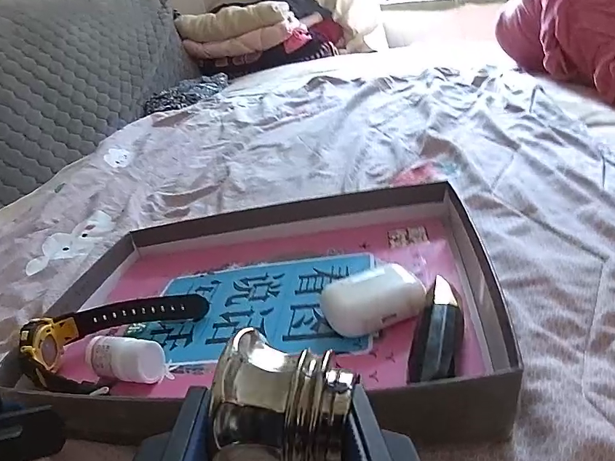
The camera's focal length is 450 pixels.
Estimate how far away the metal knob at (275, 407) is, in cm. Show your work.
True size ~ 3.3 cm
Opposite edges: (211, 396), (343, 420)
Size in pixels = sqrt((343 - 211)**2 + (420 - 396)**2) = 134 px
Distance from the camera = focal length * true size / size in pixels = 450 * 3.3 / 134 = 11.1 cm
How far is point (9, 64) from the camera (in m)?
0.890
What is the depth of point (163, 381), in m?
0.254
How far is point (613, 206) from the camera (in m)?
0.299
